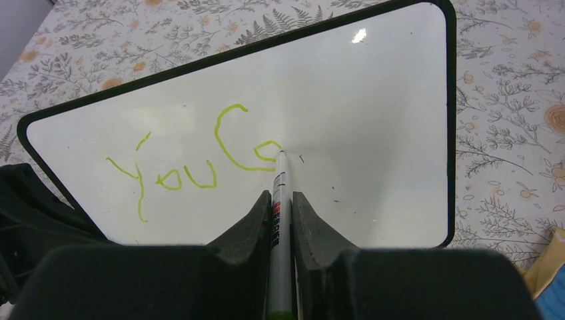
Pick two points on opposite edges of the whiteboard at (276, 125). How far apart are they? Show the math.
Actual size ~ 29.6 cm
Opposite edges: (20, 125), (447, 125)
Size in pixels = 447 - 20 = 427 px
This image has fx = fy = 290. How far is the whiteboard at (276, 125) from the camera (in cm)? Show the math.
Depth = focal length * actual size / size in pixels = 290 * 29.6 / 427 = 20.1 cm
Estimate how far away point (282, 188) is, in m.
0.15
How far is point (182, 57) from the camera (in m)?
0.46
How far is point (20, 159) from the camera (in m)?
0.43
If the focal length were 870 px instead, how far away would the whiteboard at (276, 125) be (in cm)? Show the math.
Depth = focal length * actual size / size in pixels = 870 * 29.6 / 427 = 60.3 cm
